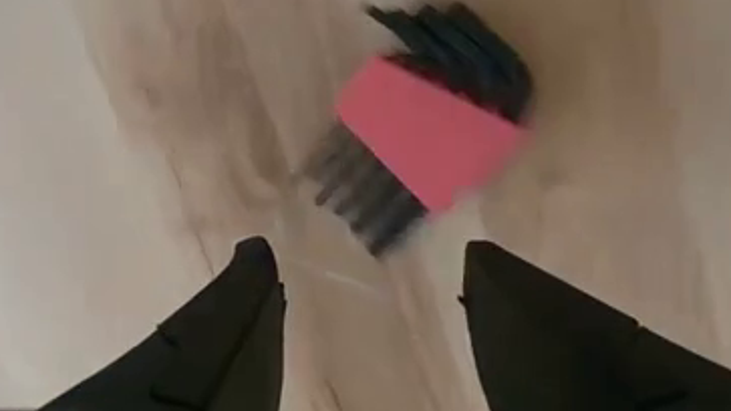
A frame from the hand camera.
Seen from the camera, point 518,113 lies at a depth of 0.142 meters.
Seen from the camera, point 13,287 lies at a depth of 0.210 meters.
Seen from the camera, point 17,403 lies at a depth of 0.235 meters.
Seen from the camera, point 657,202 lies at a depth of 0.146 meters.
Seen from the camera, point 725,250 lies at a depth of 0.146 meters.
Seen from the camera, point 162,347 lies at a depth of 0.069 meters.
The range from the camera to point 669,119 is 0.138 meters.
